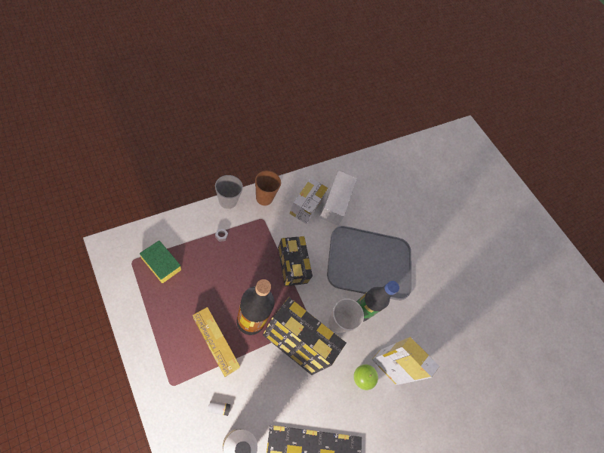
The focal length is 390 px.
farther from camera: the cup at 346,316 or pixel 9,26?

pixel 9,26

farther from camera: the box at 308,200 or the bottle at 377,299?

the box

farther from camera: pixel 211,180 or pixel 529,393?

pixel 211,180

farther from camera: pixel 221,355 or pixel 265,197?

pixel 265,197

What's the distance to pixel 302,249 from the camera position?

1095mm

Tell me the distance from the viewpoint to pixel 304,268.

1071mm

